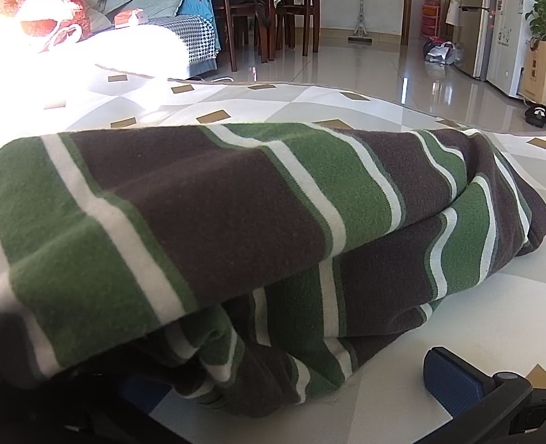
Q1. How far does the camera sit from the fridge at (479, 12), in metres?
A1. approx. 2.128m

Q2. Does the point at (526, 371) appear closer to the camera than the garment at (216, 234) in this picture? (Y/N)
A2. N

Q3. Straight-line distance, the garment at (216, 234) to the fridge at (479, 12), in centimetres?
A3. approx. 296.6cm

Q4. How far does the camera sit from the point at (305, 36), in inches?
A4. approx. 106.0in

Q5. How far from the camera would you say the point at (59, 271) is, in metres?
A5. approx. 0.066m

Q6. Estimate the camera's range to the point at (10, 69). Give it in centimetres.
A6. approx. 66.0cm

